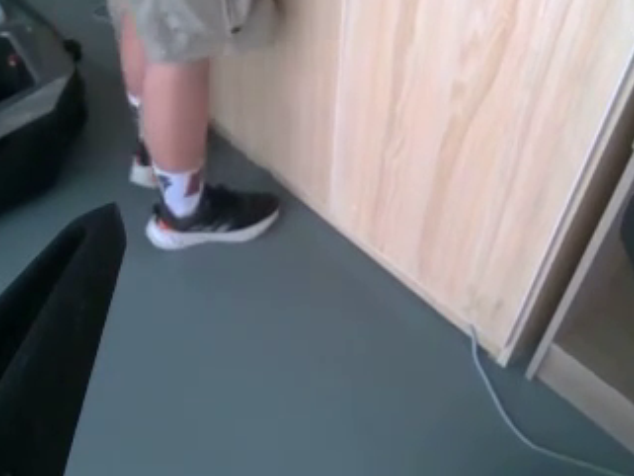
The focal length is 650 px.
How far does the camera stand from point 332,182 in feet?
3.933

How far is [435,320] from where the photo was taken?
1195 mm

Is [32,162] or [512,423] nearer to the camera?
[512,423]

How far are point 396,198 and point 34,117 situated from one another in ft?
2.373

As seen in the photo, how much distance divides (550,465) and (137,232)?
2.806 ft

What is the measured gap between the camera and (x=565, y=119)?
31.39 inches

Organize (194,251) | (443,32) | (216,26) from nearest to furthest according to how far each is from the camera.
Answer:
(443,32) → (216,26) → (194,251)

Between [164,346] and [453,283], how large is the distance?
0.507 m

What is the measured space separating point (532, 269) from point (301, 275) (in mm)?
452

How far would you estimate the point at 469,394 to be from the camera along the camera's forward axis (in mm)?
1104

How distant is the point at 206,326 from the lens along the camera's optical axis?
1.169 meters

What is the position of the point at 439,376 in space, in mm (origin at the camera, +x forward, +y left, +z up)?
(1123, -206, -237)

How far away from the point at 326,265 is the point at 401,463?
0.400m

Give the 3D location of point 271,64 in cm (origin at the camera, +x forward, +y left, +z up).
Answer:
(115.5, 8.3, 30.4)

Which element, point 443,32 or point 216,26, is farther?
point 216,26

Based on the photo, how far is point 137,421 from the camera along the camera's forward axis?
3.435 feet

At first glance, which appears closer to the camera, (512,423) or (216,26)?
(216,26)

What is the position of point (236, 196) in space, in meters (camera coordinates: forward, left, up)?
(1.290, 0.163, 0.081)

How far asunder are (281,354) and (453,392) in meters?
0.298

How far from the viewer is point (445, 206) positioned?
1.019 meters

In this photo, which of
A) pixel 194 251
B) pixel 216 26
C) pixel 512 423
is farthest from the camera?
pixel 194 251

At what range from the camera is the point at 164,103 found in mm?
1073

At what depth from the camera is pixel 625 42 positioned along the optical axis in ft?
2.304
